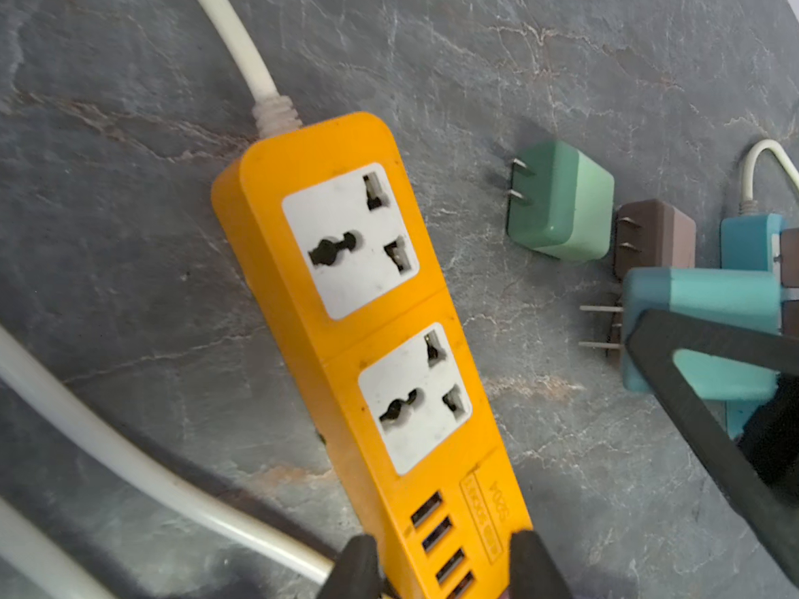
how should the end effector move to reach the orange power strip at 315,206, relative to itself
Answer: 3.1cm left, 5.3cm up and 6.2cm forward
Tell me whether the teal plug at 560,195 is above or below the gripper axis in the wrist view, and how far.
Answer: 3.8cm up
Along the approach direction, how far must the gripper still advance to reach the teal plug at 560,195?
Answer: 13.1cm
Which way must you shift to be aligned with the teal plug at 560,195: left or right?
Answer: Right
